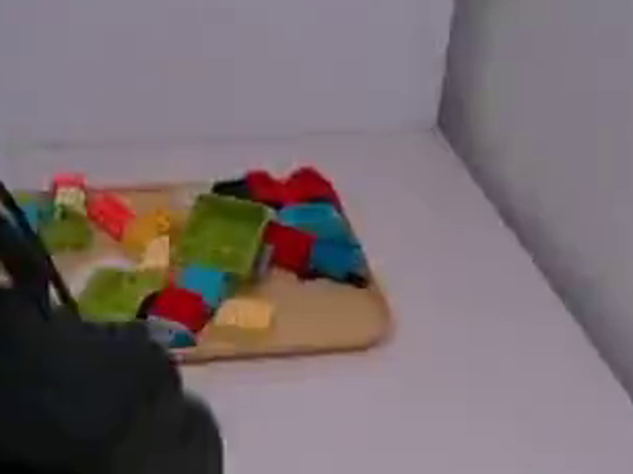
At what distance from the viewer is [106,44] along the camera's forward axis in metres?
0.856

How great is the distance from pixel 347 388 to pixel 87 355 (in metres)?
0.404

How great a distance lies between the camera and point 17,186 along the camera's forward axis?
81.1 centimetres

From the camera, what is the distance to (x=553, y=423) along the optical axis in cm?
56.0

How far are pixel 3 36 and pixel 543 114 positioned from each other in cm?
53.6

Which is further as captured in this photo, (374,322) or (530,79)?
(530,79)

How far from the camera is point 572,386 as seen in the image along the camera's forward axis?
23.41 inches

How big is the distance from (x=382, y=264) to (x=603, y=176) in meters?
0.192

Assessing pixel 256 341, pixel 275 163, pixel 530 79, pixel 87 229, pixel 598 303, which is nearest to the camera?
pixel 256 341

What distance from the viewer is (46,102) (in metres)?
0.874

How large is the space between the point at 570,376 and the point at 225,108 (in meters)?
0.491

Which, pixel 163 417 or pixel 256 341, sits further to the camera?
pixel 256 341

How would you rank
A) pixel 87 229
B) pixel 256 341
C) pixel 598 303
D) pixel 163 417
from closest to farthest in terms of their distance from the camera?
pixel 163 417, pixel 256 341, pixel 598 303, pixel 87 229

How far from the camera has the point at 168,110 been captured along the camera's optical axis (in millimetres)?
905

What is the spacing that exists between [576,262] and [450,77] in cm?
33.9

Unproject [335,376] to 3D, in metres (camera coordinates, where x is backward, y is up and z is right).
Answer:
(-0.588, -0.102, 0.013)

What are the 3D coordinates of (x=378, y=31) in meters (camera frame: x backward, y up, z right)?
(-0.905, 0.218, 0.065)

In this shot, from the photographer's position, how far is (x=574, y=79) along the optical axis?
70.1 centimetres

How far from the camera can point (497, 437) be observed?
0.544m

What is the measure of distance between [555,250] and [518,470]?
0.896 feet

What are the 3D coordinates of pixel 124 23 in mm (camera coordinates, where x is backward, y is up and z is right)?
(-848, 217, -198)

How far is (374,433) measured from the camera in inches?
21.25
